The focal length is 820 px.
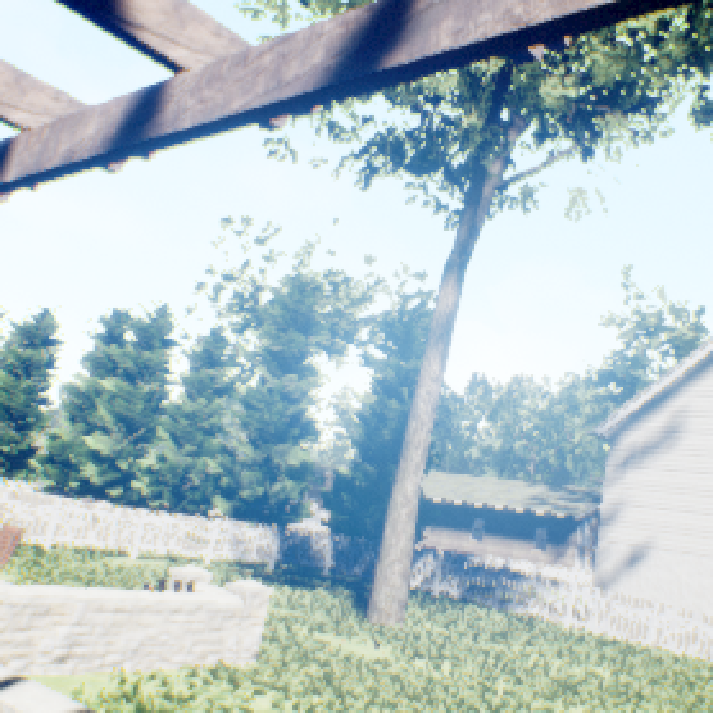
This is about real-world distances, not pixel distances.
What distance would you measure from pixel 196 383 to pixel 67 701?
3936cm

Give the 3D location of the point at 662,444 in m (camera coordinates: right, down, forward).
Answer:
(9.44, 2.70, 24.14)

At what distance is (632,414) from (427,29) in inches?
995

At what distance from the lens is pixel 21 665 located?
9212 millimetres

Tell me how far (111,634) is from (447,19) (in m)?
9.74

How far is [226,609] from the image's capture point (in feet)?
36.3

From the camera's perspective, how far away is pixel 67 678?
30.7 feet

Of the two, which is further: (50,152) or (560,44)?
(50,152)

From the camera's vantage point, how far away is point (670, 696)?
13.4 m

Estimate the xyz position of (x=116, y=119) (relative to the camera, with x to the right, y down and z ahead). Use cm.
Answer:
(-60, -62, 221)

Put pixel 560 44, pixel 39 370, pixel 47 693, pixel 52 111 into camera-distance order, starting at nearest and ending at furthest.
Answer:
pixel 560 44 → pixel 52 111 → pixel 47 693 → pixel 39 370

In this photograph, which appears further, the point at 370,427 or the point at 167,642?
the point at 370,427

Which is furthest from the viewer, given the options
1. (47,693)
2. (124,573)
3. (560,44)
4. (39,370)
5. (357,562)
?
(39,370)

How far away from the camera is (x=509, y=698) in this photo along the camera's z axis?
1107 cm

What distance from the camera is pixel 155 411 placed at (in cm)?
4815

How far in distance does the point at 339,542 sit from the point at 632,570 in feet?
37.6

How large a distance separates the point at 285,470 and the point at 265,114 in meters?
38.4

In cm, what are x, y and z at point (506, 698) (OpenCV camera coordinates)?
(209, 465, 1106)

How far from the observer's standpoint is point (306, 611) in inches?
715

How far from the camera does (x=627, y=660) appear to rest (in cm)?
1728

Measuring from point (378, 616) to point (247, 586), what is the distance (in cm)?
691

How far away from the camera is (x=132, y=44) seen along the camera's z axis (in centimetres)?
195

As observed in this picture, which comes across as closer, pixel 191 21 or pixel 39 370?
pixel 191 21
